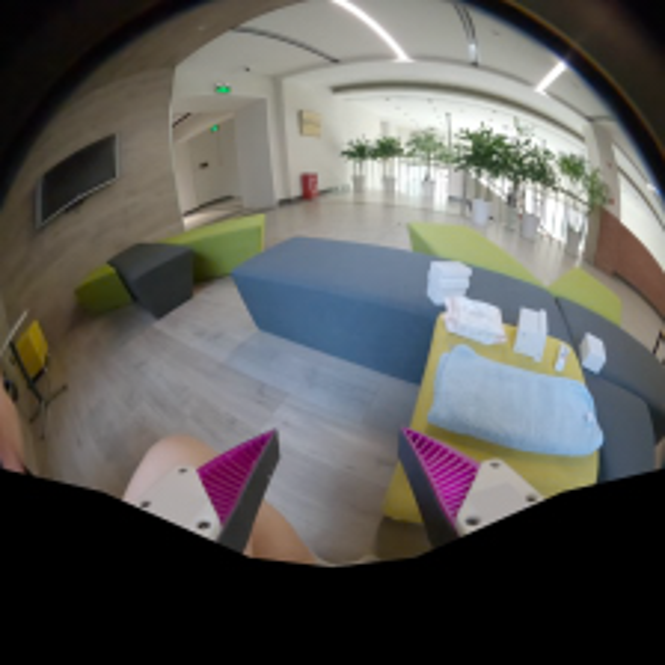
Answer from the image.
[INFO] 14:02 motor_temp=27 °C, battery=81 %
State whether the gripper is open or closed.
It is open.
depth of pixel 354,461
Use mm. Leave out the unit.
733
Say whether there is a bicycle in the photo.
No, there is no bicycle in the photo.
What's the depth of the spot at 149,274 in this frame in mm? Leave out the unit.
1280
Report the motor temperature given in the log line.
27 °C
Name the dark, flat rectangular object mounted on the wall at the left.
A wall-mounted screen.
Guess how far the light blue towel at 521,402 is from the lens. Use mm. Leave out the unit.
341
